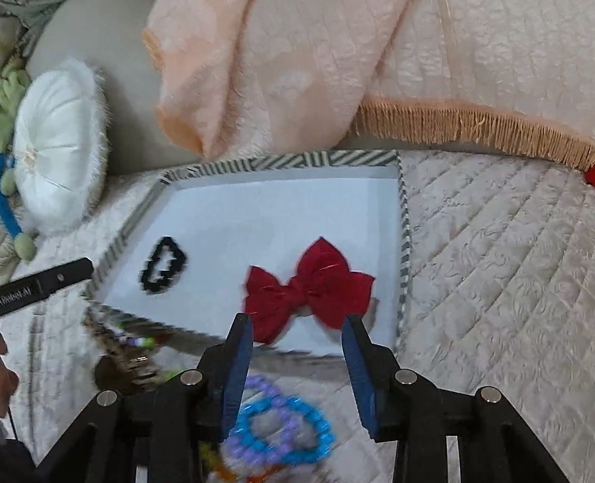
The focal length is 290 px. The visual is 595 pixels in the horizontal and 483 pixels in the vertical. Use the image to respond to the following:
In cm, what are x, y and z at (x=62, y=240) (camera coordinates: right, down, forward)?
(-48.6, -0.5, 45.7)

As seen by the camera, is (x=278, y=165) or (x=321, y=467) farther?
(x=278, y=165)

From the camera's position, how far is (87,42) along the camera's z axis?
0.371 m

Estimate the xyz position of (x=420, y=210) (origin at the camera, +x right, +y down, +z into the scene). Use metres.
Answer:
(0.126, -0.032, 0.279)

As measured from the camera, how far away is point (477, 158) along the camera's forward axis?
0.313 metres

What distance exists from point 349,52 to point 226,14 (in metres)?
0.175

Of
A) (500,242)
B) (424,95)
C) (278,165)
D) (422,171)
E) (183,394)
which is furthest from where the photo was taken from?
(278,165)

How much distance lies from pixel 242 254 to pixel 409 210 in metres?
0.178

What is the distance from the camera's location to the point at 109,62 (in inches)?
15.64

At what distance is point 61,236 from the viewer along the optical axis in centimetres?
47.2

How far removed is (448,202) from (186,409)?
0.978 ft

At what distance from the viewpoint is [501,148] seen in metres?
0.295

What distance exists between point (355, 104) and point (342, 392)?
11.57 inches

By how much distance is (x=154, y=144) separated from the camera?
1.705 feet

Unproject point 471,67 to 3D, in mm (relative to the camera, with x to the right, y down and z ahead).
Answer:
(194, -195, 237)

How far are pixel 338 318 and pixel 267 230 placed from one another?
5.54 inches

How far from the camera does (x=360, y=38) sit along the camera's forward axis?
25.0cm

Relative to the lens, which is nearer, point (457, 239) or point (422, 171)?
point (457, 239)

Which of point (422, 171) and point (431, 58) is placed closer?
point (431, 58)

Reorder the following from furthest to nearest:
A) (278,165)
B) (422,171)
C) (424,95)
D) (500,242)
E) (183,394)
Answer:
1. (278,165)
2. (422,171)
3. (424,95)
4. (500,242)
5. (183,394)

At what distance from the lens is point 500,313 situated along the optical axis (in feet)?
0.617

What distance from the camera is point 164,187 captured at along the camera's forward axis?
39.5 centimetres

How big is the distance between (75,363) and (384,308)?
35.1cm
